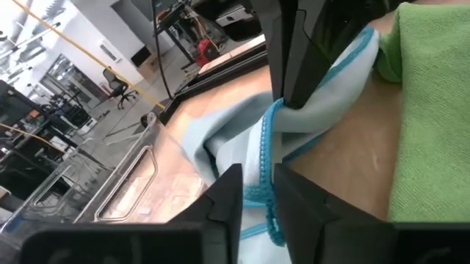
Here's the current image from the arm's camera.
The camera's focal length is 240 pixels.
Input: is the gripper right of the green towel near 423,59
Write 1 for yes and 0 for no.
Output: 0
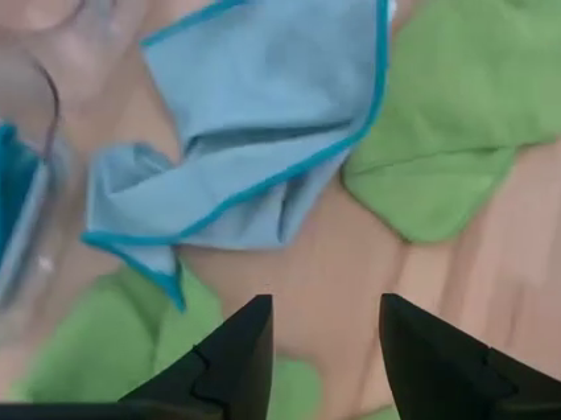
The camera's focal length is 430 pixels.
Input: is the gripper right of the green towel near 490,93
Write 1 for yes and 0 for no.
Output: 0
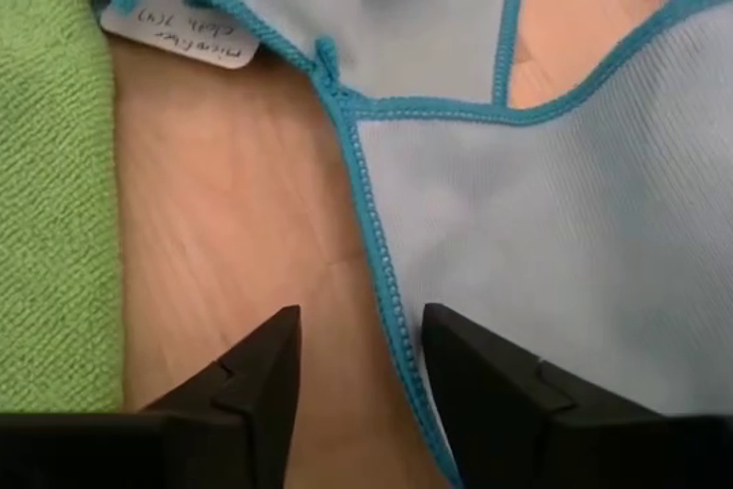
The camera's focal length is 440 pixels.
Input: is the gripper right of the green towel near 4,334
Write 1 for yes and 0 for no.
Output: 1
